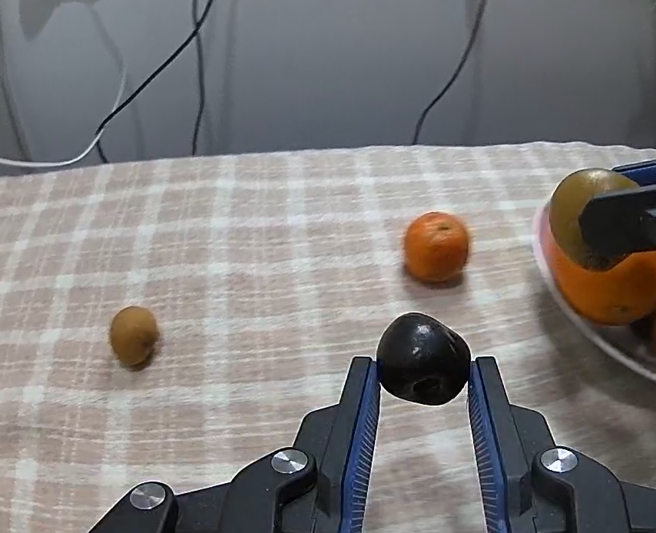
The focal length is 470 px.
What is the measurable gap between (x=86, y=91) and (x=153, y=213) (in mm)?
253

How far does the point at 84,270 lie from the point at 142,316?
75 mm

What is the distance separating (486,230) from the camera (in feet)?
0.96

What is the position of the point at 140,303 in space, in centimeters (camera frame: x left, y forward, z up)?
(10.4, 24.4, -2.0)

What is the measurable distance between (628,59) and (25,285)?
667 mm

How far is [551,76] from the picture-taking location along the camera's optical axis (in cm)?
48.9

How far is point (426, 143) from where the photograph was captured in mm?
543

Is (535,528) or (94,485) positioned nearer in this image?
(535,528)

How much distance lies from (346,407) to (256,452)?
109 mm

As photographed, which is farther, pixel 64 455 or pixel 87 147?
pixel 87 147

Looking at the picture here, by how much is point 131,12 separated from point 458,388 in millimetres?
449

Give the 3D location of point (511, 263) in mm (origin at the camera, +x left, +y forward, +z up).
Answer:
(-111, 272, 1)

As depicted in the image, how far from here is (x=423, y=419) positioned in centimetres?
20.1

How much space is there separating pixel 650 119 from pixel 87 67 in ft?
2.40

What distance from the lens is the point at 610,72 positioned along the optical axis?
485mm

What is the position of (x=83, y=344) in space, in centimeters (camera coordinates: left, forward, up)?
(13.0, 22.2, -4.1)

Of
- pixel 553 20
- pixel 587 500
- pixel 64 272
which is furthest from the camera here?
pixel 553 20

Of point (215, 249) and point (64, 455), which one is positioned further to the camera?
point (215, 249)

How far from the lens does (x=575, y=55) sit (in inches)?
18.43

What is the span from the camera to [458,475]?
0.587ft

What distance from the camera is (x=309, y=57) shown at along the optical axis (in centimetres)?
45.1

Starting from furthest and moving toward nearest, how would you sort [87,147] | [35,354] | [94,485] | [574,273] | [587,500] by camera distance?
[87,147] → [35,354] → [574,273] → [94,485] → [587,500]

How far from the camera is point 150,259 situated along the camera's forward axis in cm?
26.5
